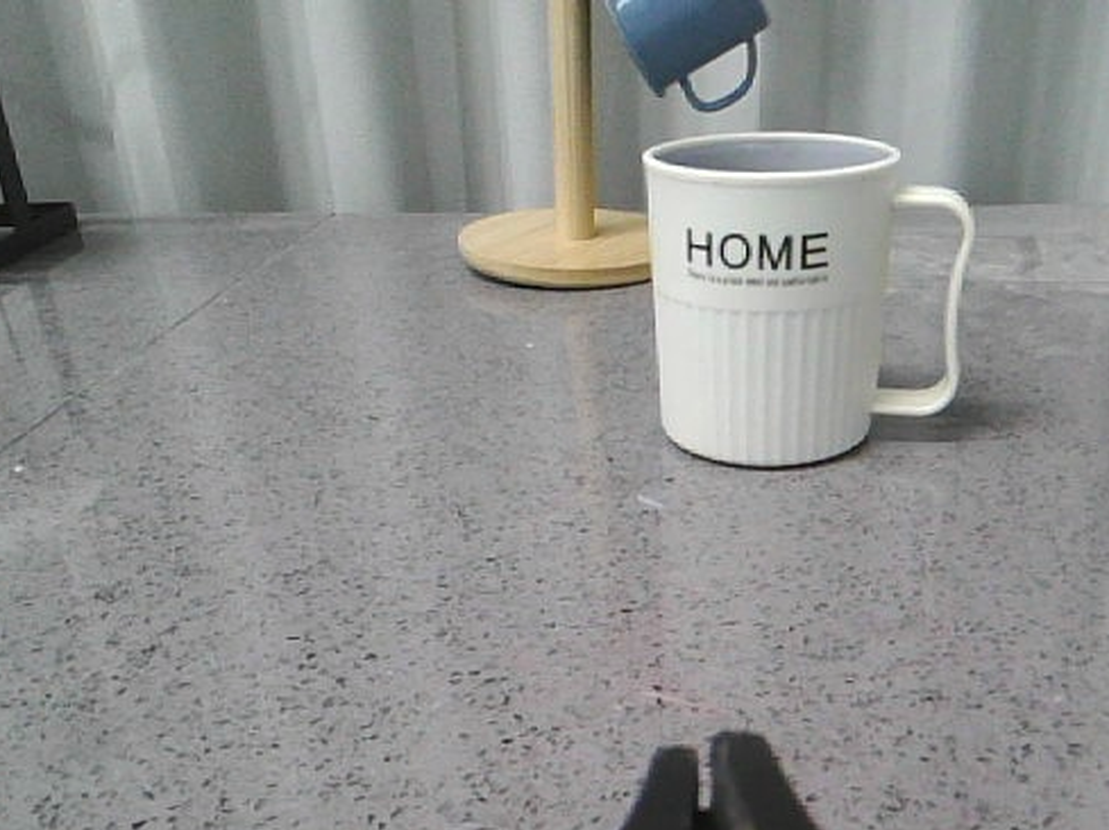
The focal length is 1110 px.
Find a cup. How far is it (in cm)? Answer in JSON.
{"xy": [772, 298], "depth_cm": 35.5}
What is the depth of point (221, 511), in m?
0.356
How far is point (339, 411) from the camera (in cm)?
43.2
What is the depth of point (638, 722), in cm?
26.1
